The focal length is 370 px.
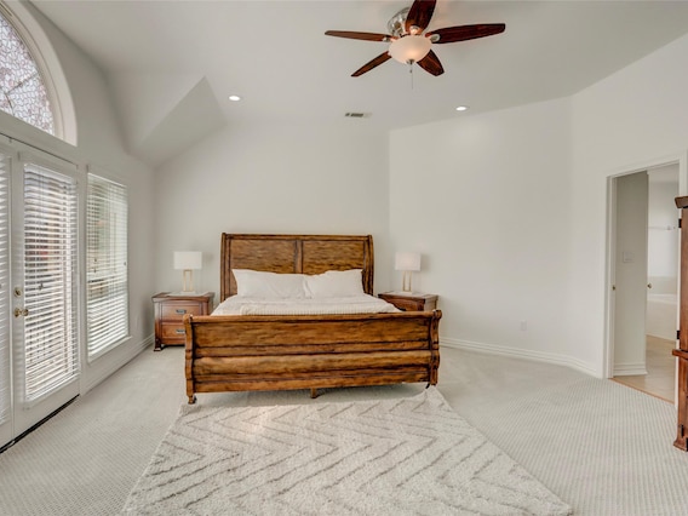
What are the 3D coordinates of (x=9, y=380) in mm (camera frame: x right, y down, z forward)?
(-2092, 767, 2250)

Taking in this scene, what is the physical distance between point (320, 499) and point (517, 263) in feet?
11.7

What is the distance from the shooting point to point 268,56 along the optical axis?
3.16 metres

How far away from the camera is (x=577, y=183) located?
405 cm

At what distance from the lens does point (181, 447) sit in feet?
7.40

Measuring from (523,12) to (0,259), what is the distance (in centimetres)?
377

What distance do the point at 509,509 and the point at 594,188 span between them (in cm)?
329

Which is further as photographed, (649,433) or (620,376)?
(620,376)

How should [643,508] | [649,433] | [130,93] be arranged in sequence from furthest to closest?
1. [130,93]
2. [649,433]
3. [643,508]

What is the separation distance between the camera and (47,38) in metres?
2.65

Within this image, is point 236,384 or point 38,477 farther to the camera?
point 236,384

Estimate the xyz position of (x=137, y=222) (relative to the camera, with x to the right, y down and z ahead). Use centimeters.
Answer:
(-244, -42, 430)

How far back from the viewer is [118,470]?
205 centimetres

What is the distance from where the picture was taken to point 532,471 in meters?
2.13

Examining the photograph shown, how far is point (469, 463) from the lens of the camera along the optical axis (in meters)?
2.15

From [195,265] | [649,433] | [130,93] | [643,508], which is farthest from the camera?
[195,265]

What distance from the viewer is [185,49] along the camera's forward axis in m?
3.07

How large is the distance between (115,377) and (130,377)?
15 centimetres

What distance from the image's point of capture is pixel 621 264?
3.90m

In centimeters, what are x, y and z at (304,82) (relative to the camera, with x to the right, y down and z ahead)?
(-40, -176, 370)

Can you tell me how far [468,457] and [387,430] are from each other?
21.4 inches

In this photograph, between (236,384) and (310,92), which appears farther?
(310,92)

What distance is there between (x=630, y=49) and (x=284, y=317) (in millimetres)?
3564
